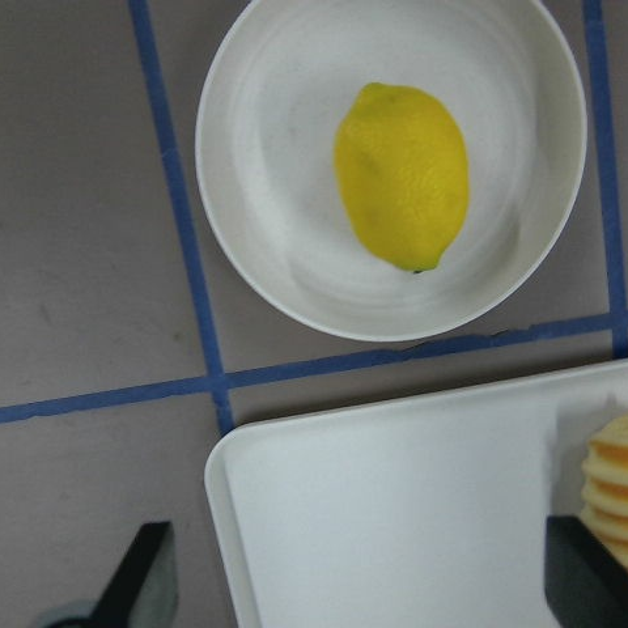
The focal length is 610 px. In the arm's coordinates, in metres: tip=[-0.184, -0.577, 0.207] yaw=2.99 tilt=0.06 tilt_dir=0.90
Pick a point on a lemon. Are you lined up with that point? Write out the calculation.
Lemon: pixel (401, 149)
Spot straight below the gripper: (341, 356)
Offset right in the image ≈ 0.026 m
Offset up in the image ≈ 0.111 m
Image right, in the arm's axes = (cos(yaw), sin(yaw)) = (cos(2.99), sin(2.99)) = (-0.989, 0.151)
Image up, in the arm's axes = (-sin(yaw), cos(yaw)) = (-0.151, -0.989)
Move = offset right * image right + offset up * image up = 0.026 * (-0.989, 0.151) + 0.111 * (-0.151, -0.989) = (-0.042, -0.106) m
Target = tip + move = (-0.184, -0.577) + (-0.042, -0.106) = (-0.226, -0.683) m
Length of the move = sqrt((-0.042)^2 + (-0.106)^2) = 0.114 m
Lined up (within 0.02 m)? 0.114 >= 0.02, so no
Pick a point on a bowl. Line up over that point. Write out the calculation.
Bowl: pixel (292, 64)
Spot straight below the gripper: (341, 356)
Offset right in the image ≈ -0.025 m
Offset up in the image ≈ 0.162 m
Image right, in the arm's axes = (cos(yaw), sin(yaw)) = (cos(2.99), sin(2.99)) = (-0.989, 0.151)
Image up, in the arm's axes = (-sin(yaw), cos(yaw)) = (-0.151, -0.989)
Move = offset right * image right + offset up * image up = -0.025 * (-0.989, 0.151) + 0.162 * (-0.151, -0.989) = (0.000, -0.164) m
Target = tip + move = (-0.184, -0.577) + (0.000, -0.164) = (-0.184, -0.741) m
Length of the move = sqrt(0.000^2 + (-0.164)^2) = 0.164 m
Lined up already (within 0.02 m)? 0.164 >= 0.02, so no
